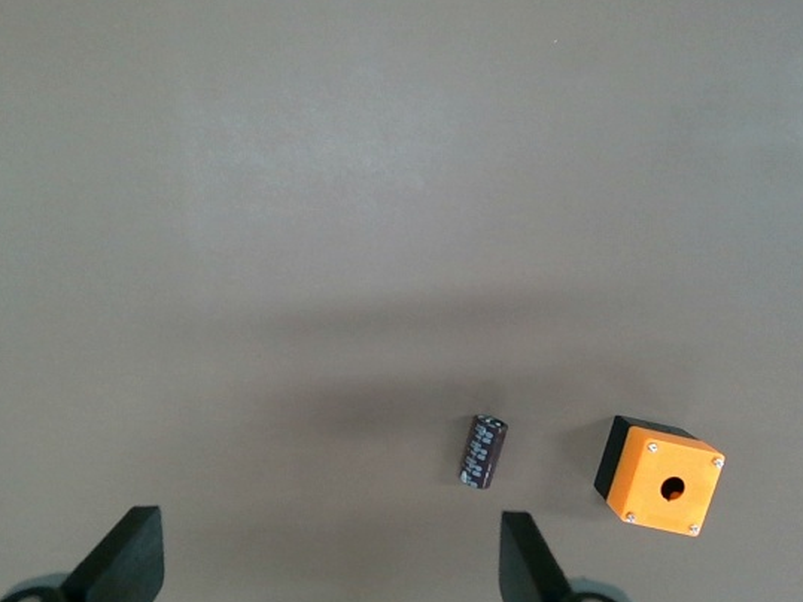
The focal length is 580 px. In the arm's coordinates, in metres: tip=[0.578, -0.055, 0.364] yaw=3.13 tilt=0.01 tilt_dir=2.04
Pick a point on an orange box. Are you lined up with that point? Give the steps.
Orange box: at (657, 477)
Where the gripper would land: (356, 328)
Offset right in the picture ≈ 0.256 m
Offset up in the picture ≈ -0.124 m
Picture right, in the arm's axes = (cos(yaw), sin(yaw)) = (cos(3.13), sin(3.13)) = (-1.000, 0.012)
Picture up, in the arm's axes = (-sin(yaw), cos(yaw)) = (-0.012, -1.000)
Move = offset right × picture right + offset up × picture up = 0.256 × (-1.000, 0.012) + (-0.124) × (-0.012, -1.000) = (-0.255, 0.127) m
New position = tip + move = (0.578, -0.055) + (-0.255, 0.127) = (0.323, 0.072) m
Length of the move = √((-0.255)² + 0.127²) = 0.285 m
Lined up (within 0.02 m)? 0.285 ≥ 0.02, so no
